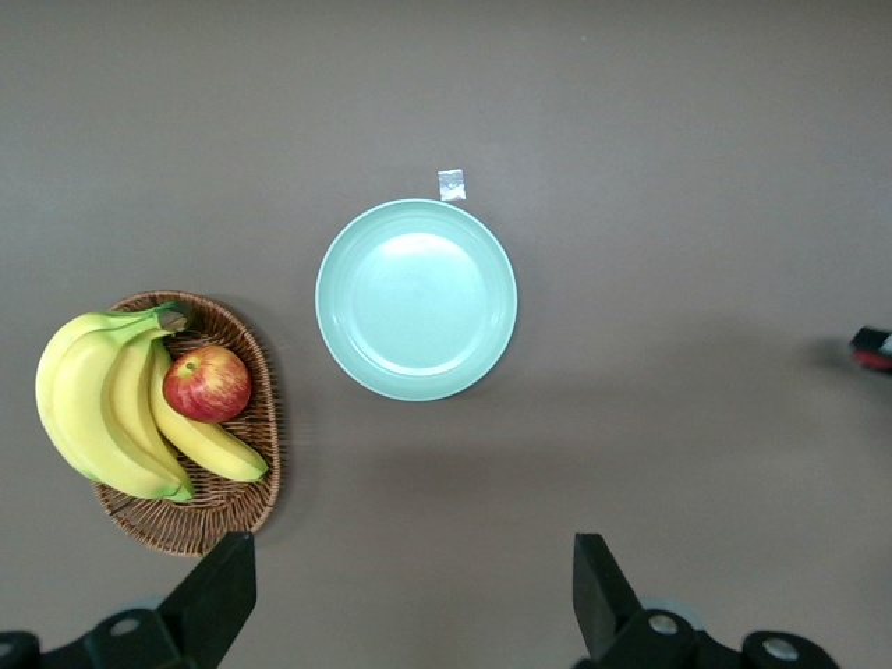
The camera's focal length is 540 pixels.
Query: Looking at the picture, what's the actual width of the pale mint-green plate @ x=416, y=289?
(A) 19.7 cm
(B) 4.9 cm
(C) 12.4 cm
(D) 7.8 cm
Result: A
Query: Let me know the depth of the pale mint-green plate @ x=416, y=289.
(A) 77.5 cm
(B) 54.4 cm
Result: B
